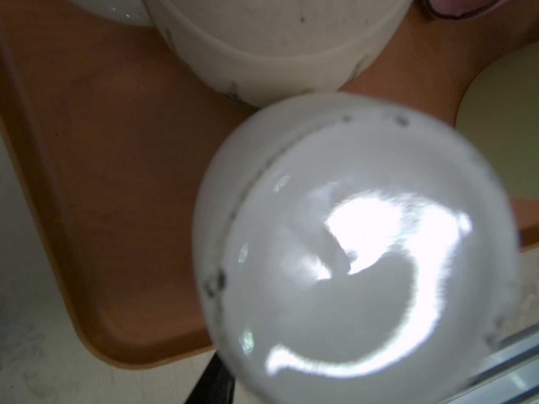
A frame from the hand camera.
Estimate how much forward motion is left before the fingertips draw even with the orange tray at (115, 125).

70mm

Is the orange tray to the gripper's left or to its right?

Left

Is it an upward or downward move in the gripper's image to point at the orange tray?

Up

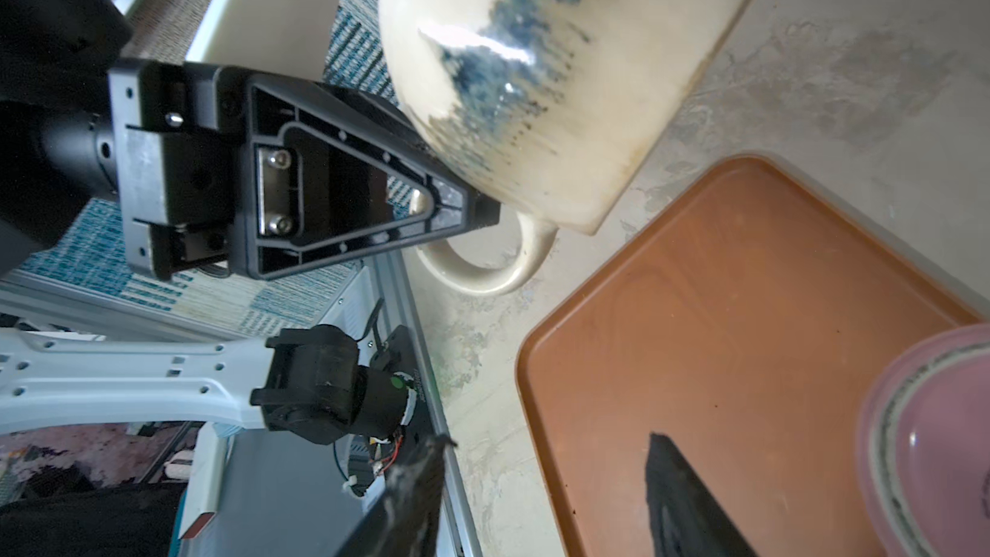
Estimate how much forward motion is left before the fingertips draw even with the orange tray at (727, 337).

153mm

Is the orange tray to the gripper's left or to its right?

Right

